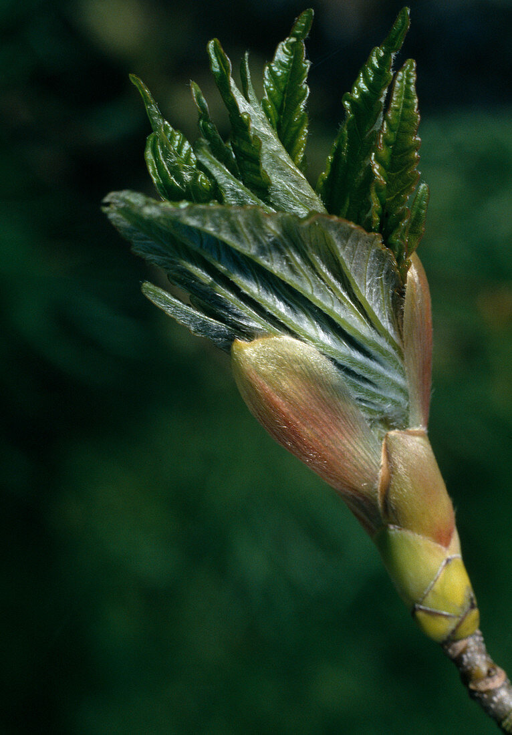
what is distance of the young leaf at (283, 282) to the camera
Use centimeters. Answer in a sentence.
In camera coordinates, the young leaf at (283, 282) has a depth of 9.7 cm.
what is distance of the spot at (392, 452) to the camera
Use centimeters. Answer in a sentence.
In camera coordinates, the spot at (392, 452) has a depth of 10.2 cm.
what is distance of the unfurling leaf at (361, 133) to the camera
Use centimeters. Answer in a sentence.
In camera coordinates, the unfurling leaf at (361, 133) has a depth of 9.5 cm.
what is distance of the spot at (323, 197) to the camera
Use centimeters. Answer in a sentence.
In camera coordinates, the spot at (323, 197) has a depth of 9.9 cm.
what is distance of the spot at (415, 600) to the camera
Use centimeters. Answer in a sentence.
In camera coordinates, the spot at (415, 600) has a depth of 10.1 cm.
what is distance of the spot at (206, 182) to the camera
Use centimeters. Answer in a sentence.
In camera coordinates, the spot at (206, 182) has a depth of 9.7 cm.
